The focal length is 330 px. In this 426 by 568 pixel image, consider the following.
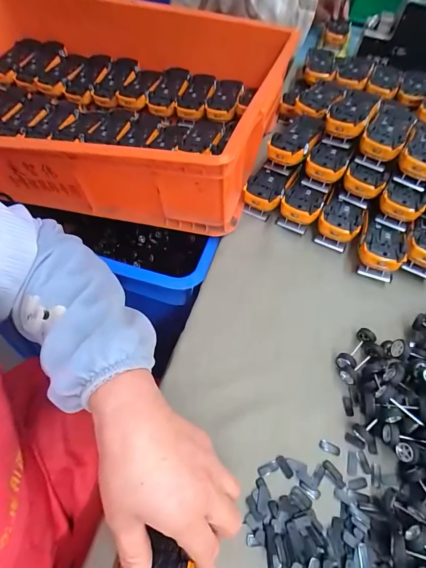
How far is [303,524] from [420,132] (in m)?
0.49

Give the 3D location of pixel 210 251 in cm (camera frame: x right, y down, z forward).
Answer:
(-0.4, -4.5, 45.0)

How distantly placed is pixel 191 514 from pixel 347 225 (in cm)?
36.5

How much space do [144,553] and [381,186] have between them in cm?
45.7

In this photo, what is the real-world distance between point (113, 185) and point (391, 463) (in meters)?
0.44

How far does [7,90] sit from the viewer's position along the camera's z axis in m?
0.63

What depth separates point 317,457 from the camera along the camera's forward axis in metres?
0.31

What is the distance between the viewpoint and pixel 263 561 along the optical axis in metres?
0.27

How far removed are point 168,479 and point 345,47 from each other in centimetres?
91.8

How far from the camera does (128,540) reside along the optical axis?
0.22 metres

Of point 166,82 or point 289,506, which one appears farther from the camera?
point 166,82

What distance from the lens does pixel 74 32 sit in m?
0.64

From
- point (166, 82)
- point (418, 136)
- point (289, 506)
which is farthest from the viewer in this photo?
point (166, 82)

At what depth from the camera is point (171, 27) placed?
58.2cm

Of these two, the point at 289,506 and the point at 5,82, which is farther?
the point at 5,82

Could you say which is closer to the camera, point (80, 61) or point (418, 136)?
point (418, 136)

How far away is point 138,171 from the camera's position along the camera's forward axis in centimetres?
40.0

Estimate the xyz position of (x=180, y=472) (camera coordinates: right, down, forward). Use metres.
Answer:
(-0.022, 0.126, 0.224)

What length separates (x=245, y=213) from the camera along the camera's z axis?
0.48 m

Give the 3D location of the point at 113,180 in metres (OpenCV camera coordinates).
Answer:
(-0.128, -0.133, 0.429)

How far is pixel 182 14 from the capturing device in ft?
1.82

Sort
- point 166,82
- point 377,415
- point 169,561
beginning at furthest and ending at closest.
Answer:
point 166,82
point 377,415
point 169,561

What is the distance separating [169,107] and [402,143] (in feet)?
1.25
